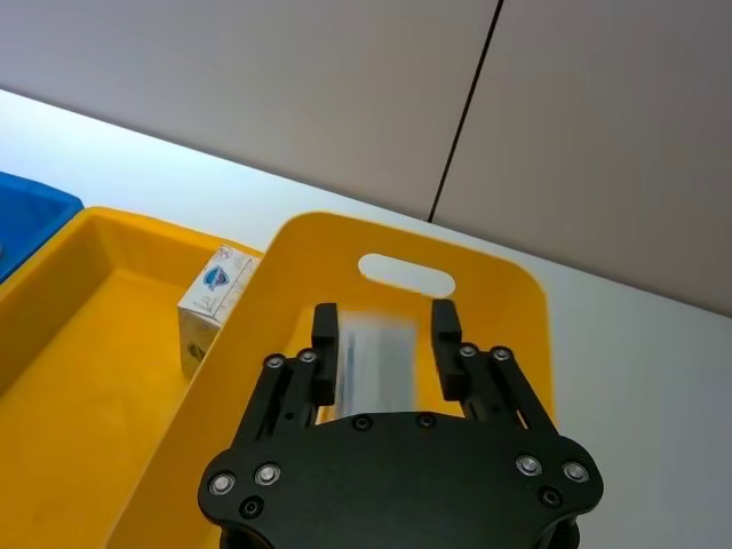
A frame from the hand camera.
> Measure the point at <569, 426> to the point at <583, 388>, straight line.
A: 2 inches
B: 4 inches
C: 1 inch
A: 2 inches
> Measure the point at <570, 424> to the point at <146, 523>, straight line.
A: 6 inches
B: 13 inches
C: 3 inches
B: 13 inches
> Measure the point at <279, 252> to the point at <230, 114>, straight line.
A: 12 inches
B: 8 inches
A: 12 inches
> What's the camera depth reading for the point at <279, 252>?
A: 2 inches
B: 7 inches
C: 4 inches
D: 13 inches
D: 13 inches
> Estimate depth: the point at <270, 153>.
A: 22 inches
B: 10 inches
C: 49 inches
A: 22 inches
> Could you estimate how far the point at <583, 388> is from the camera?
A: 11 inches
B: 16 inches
B: 16 inches
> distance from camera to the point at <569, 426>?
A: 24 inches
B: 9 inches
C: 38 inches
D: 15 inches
D: 15 inches
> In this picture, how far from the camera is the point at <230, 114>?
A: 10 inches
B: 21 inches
B: 21 inches
